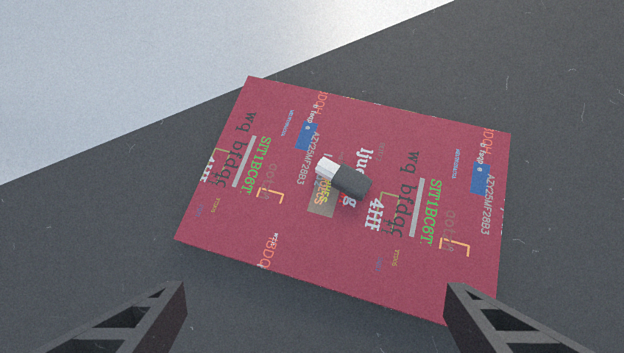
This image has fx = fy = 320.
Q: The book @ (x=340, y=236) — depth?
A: around 224 mm
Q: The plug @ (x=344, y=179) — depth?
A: around 226 mm
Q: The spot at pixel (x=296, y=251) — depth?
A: around 222 mm
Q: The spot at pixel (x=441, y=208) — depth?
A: around 228 mm
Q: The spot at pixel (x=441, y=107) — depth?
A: around 277 mm
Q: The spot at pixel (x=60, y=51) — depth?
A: around 322 mm
